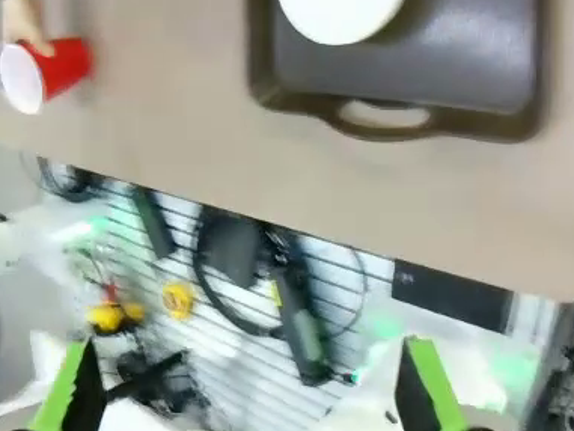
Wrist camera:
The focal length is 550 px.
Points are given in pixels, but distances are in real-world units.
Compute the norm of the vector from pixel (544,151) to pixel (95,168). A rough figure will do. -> The distance is about 619 millimetres.
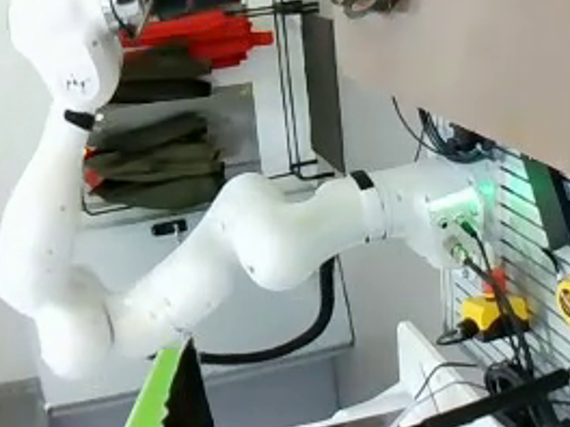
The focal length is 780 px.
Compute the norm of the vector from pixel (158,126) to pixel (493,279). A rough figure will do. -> The distance is about 3145 millimetres.
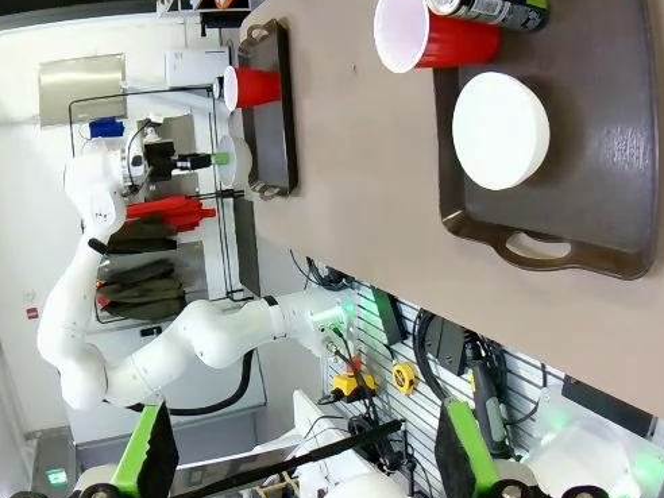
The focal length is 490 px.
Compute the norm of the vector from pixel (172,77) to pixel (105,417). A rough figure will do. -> The distance is about 3189 millimetres.
